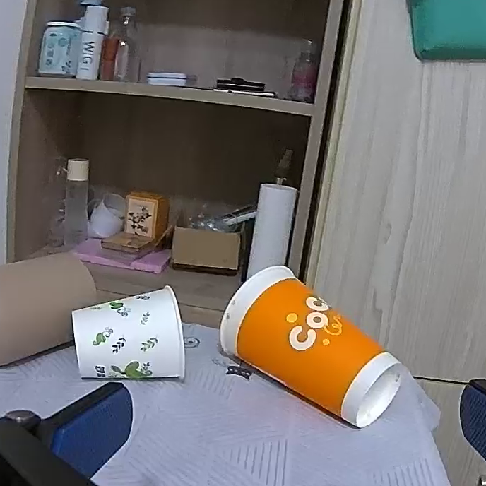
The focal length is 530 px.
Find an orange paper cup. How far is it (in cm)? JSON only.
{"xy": [278, 325], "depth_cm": 41.0}
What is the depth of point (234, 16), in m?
0.95
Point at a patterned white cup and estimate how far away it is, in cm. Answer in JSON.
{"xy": [129, 338], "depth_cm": 37.4}
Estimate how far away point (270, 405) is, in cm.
40.1
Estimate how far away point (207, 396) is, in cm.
39.5
